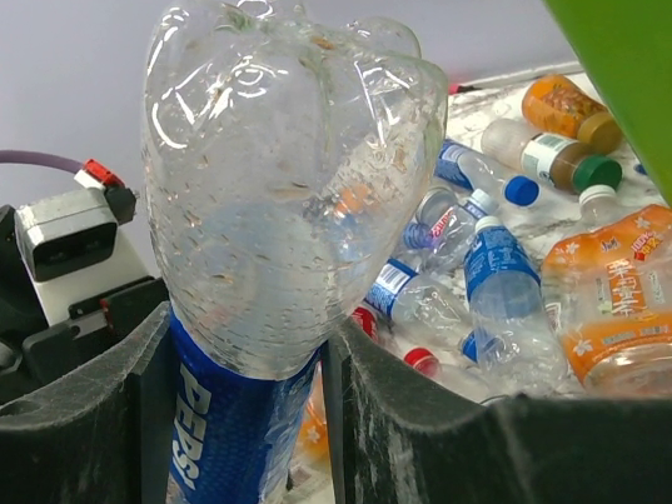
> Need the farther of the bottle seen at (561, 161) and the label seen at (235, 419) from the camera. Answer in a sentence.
The more distant is the bottle.
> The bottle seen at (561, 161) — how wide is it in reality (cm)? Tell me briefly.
5.1cm or so.
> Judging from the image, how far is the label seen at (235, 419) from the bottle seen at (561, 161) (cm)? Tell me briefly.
~49.2cm
